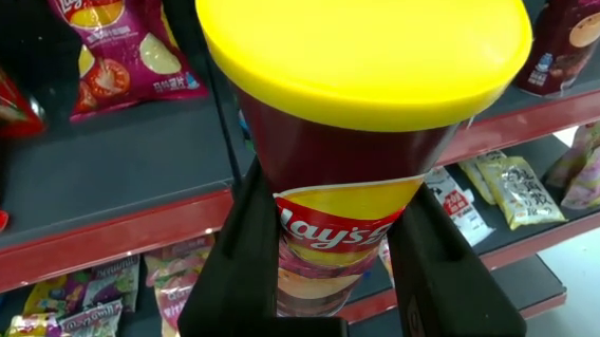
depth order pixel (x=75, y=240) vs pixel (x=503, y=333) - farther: pixel (x=75, y=240)
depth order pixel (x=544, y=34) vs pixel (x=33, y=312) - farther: pixel (x=33, y=312)
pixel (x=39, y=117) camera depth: 43 cm
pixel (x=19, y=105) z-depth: 42 cm
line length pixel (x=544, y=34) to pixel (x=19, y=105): 62 cm
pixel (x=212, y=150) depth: 38 cm
